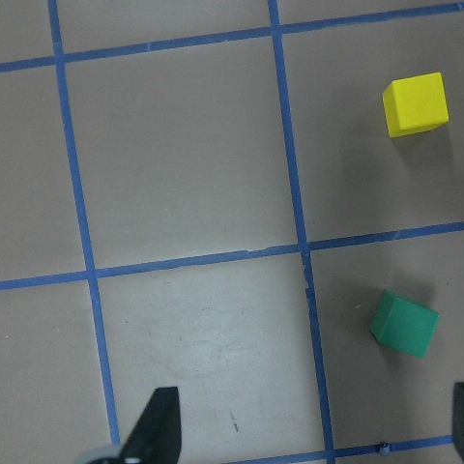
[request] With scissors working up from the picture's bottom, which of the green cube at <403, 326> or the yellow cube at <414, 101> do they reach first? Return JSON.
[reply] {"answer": "the green cube"}
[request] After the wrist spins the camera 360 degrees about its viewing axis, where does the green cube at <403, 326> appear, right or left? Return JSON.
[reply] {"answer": "right"}
